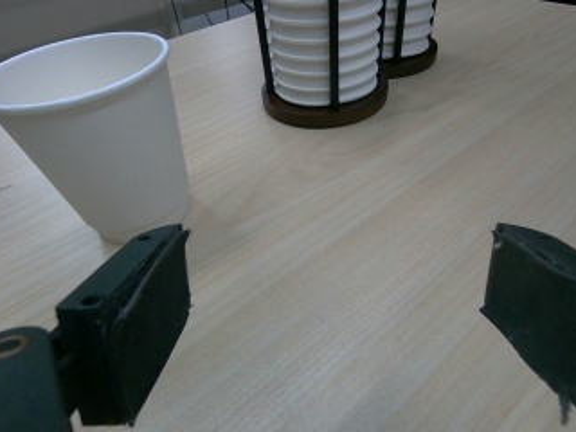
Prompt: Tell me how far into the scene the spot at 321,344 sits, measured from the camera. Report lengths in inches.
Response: 6.6 in

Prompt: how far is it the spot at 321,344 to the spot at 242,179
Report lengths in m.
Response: 0.132 m

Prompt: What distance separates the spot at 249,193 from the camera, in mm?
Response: 250 mm

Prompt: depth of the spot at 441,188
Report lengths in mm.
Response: 235 mm

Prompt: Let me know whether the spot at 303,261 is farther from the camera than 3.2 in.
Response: yes

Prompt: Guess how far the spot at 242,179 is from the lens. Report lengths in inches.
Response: 10.3 in

